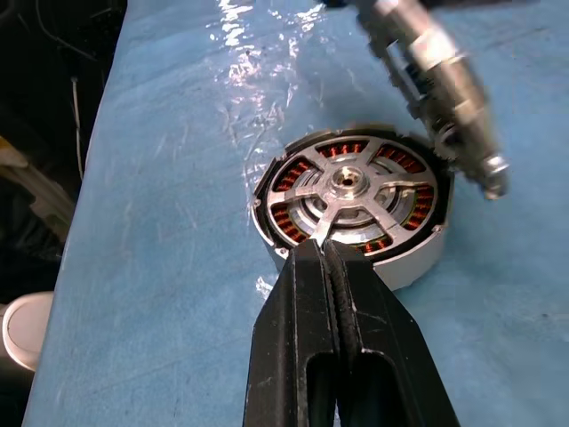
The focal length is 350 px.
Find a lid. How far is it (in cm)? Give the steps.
Location: (24, 324)
Edges: (15, 361), (31, 295)
Span in the image = √((31 - 15)² + (361 - 295)²) = 68 px
Real span ≈ 6.1 cm
Distance = focal length × real span / span in the image = 350 × 6.1 / 68 = 31.4 cm
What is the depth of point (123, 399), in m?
0.162
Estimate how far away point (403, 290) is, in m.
0.167
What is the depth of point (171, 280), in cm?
20.0
